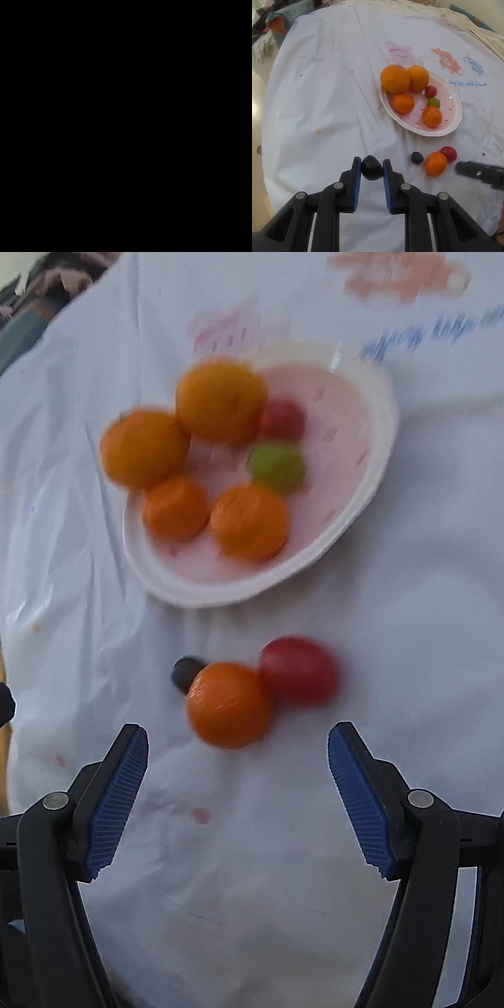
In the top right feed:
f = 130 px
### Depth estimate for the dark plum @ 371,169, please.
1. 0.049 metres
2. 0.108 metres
2. 0.108 metres

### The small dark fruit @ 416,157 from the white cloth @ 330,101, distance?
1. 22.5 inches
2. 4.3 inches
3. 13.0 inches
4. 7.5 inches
4. 7.5 inches

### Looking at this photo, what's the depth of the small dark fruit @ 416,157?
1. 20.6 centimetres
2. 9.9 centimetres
1. 20.6 centimetres

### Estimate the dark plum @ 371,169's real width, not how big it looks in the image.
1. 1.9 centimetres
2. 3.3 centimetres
1. 1.9 centimetres

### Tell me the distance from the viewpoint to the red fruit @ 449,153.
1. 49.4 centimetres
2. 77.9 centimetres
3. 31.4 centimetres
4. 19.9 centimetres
4. 19.9 centimetres

